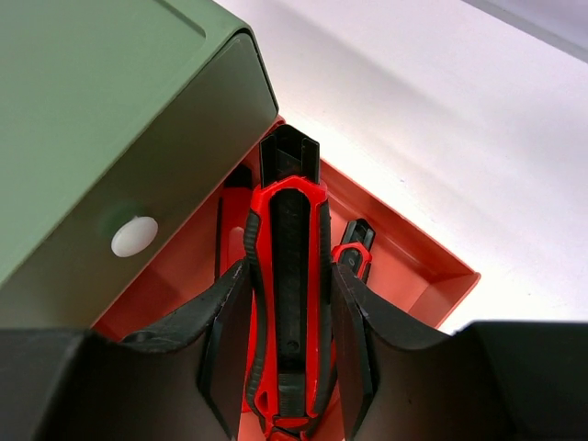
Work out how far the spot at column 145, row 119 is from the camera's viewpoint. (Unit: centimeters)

13.5

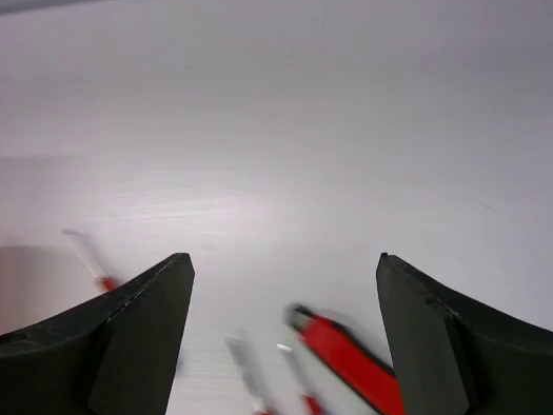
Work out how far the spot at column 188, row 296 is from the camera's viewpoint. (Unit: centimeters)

14.6

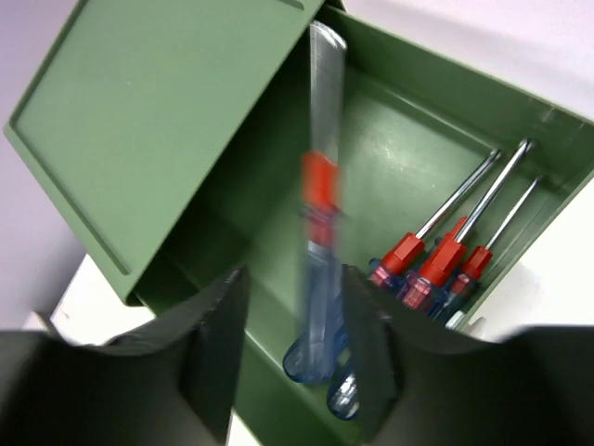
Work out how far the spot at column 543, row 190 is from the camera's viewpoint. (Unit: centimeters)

18.0

